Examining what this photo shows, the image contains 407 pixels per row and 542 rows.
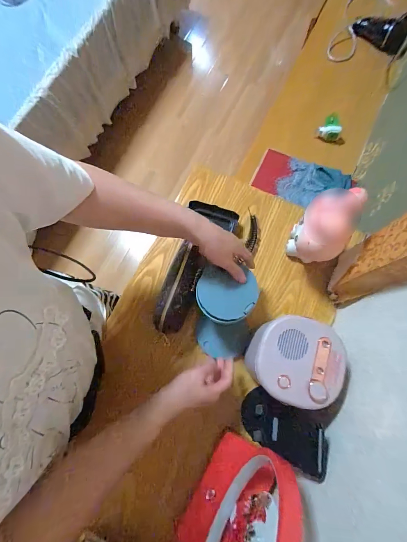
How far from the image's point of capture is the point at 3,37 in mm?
1215

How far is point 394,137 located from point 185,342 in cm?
135.2

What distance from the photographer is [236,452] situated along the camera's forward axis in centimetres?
45.5

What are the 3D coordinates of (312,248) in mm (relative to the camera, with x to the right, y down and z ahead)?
(183, -38, 452)

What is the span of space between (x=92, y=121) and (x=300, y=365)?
1.69 metres

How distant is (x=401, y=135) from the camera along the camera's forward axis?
1.20 meters

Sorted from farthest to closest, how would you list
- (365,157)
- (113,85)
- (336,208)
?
(113,85) > (365,157) > (336,208)

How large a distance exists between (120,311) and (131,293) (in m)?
0.04

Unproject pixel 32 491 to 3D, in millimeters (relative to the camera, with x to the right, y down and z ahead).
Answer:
(-196, 253, 310)

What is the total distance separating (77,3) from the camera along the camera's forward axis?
1.18 metres

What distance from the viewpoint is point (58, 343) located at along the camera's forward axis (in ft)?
0.91

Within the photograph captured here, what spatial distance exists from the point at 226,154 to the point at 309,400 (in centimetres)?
153.4

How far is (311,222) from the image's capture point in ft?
1.48

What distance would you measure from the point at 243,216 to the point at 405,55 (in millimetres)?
1019

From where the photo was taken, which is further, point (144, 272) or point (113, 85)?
point (113, 85)

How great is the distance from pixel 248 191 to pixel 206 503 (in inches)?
22.91

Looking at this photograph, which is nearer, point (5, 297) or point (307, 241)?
point (5, 297)

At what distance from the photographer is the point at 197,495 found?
43.7 centimetres

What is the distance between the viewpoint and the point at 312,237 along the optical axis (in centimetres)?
44.7

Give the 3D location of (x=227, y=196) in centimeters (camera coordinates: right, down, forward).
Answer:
(5.3, -16.5, 60.4)

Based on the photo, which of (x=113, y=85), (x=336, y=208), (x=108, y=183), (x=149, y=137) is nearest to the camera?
(x=108, y=183)

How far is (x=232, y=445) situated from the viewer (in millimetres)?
461

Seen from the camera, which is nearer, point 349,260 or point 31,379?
point 31,379
